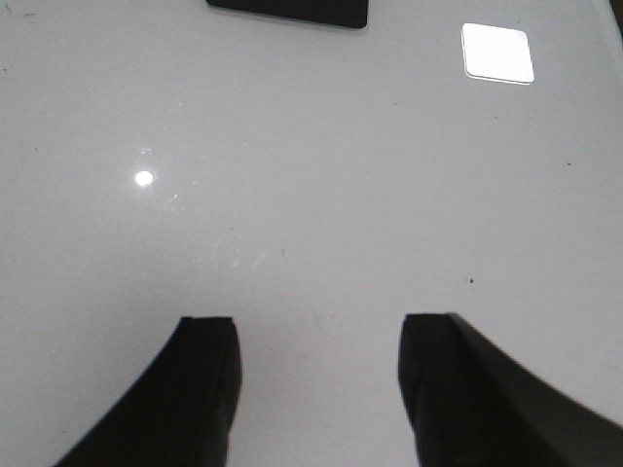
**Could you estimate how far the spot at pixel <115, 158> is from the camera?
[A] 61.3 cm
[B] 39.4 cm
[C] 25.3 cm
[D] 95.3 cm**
B

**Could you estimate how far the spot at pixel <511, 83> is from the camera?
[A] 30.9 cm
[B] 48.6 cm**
B

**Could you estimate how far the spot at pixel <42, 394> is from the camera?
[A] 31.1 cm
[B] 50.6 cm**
A

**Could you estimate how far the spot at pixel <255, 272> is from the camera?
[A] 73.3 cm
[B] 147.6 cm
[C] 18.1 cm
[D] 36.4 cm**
D

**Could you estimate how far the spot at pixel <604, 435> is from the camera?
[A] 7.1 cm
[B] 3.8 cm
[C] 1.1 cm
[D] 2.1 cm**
A

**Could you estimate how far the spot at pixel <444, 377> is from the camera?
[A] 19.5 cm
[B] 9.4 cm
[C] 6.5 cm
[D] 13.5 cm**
B

